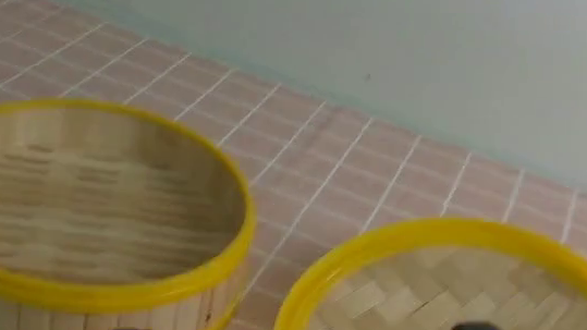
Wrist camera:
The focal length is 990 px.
### camera-to-point (x=183, y=34) minus camera-to-point (x=258, y=291), in cm?
30.8

### Depth of point (x=316, y=208) from the viewer, in cm?
78.2

### farther from camera: point (x=490, y=320) or point (x=571, y=45)?
point (x=571, y=45)

### what depth is point (x=401, y=45) at
Answer in cm.
90.1

### Estimate how far from the lens point (x=503, y=212) is. Answer in cm.
82.8

### Give an estimate of the distance between point (x=490, y=320) and point (x=401, y=45). Answer in cm.
33.9

